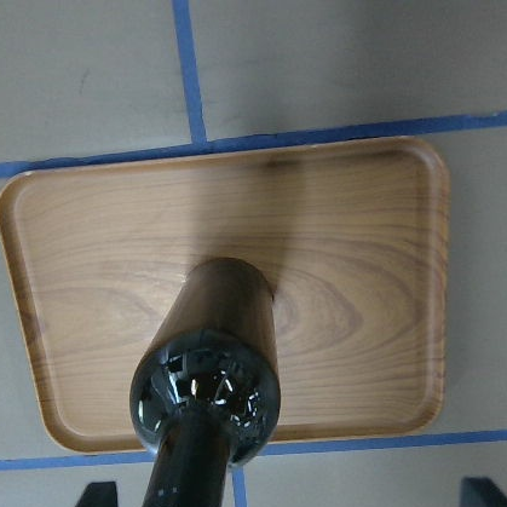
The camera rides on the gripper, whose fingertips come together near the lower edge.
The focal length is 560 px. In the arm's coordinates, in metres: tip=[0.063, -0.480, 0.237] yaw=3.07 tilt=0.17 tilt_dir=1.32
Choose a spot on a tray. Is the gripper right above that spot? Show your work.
Tray: pixel (341, 223)
Going straight down, the gripper lands at: (270, 276)
Offset right in the picture ~ 0.049 m
Offset up in the picture ~ 0.038 m
Picture right, in the arm's axes = (cos(yaw), sin(yaw)) = (cos(3.07), sin(3.07)) = (-0.997, 0.072)
Picture up, in the arm's axes = (-sin(yaw), cos(yaw)) = (-0.072, -0.997)
Move = offset right * picture right + offset up * picture up = 0.049 * (-0.997, 0.072) + 0.038 * (-0.072, -0.997) = (-0.052, -0.034) m
Goal = tip + move = (0.063, -0.480) + (-0.052, -0.034) = (0.011, -0.514) m
Distance to move = sqrt((-0.052)**2 + (-0.034)**2) = 0.062 m
Lined up (within 0.02 m)? 0.062 >= 0.02, so no
